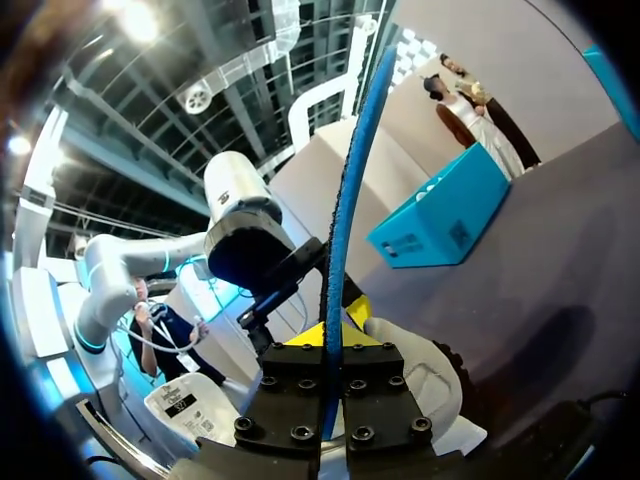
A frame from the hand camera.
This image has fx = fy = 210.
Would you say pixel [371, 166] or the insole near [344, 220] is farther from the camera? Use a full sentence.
Between the insole near [344, 220] and pixel [371, 166], the one that lies farther from the camera is pixel [371, 166].

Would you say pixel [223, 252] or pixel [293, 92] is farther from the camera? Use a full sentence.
Between pixel [293, 92] and pixel [223, 252], the one that lies farther from the camera is pixel [293, 92].

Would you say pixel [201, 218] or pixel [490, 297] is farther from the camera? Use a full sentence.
Between pixel [490, 297] and pixel [201, 218], the one that lies farther from the camera is pixel [201, 218].

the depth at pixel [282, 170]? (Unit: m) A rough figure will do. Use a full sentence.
From where the picture was taken, pixel [282, 170] is about 1.9 meters away.

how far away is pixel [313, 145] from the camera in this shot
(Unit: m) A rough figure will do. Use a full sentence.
The distance from the camera to pixel [313, 145] is 1.7 meters.

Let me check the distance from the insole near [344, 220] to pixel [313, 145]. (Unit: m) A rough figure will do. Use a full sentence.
The 3D distance between the insole near [344, 220] and pixel [313, 145] comes to 1.9 meters.

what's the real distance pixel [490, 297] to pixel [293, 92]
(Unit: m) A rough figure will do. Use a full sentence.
A straight line from pixel [490, 297] to pixel [293, 92] would be 5.7 meters long.

